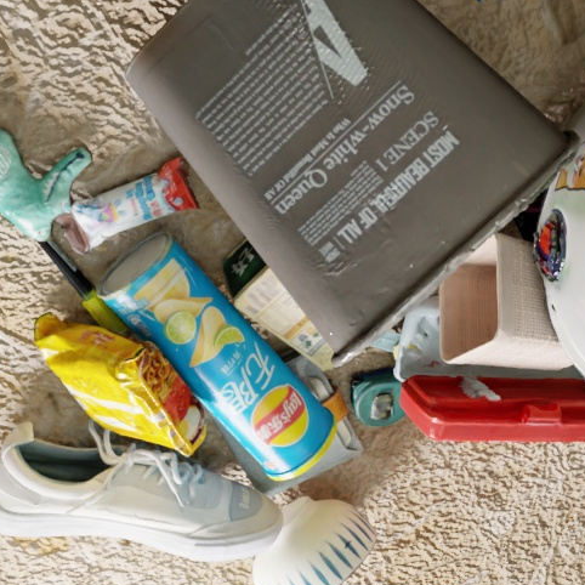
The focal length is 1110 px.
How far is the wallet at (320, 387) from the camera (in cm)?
95.0
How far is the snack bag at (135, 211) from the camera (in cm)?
80.9
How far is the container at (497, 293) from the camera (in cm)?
89.1
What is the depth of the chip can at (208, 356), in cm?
85.2
